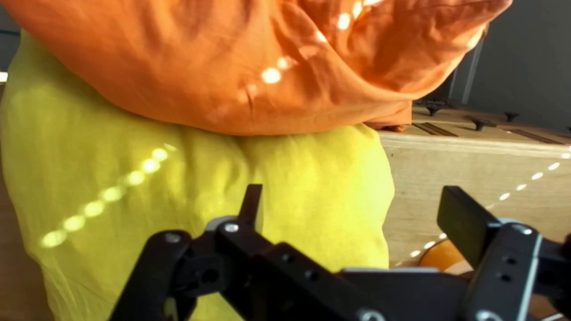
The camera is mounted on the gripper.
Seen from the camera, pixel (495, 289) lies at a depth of 8 centimeters.
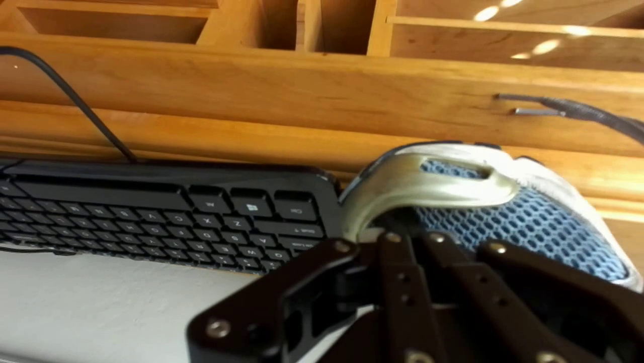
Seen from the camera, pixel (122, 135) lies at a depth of 21 centimeters.
